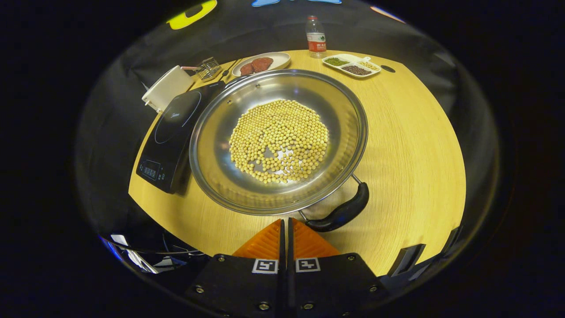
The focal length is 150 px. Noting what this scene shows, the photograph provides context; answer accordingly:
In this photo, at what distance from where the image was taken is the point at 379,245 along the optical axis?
0.147 meters

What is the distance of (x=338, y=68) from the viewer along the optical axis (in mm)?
294

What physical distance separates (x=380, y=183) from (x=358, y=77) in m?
0.326

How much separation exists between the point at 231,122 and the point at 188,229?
0.275 metres

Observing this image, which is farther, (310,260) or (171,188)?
(171,188)

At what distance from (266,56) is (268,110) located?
0.387 m

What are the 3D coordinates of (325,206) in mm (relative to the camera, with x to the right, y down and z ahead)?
(64, 75, 196)

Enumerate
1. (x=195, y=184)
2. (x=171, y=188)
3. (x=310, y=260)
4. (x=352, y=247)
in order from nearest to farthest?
(x=310, y=260), (x=352, y=247), (x=171, y=188), (x=195, y=184)

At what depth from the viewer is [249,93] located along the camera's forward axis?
0.803 ft

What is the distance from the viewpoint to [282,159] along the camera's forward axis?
8.64 inches

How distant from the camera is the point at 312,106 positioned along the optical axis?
9.14 inches

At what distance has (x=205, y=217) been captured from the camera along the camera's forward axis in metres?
0.227

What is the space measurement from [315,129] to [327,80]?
0.325 ft

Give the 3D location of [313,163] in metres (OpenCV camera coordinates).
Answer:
(0.044, 0.002, 0.205)

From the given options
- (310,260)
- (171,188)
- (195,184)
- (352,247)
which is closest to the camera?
(310,260)

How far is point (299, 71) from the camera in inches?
8.14

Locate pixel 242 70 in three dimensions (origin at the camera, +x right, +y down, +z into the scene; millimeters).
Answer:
(-142, -357, 378)

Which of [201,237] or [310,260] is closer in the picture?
[310,260]

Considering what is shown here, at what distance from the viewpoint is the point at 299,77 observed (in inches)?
8.42

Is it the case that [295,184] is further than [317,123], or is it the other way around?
[317,123]

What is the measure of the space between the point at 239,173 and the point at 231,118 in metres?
0.126

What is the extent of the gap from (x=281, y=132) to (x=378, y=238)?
0.847 feet

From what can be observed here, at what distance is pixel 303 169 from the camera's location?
0.206 meters
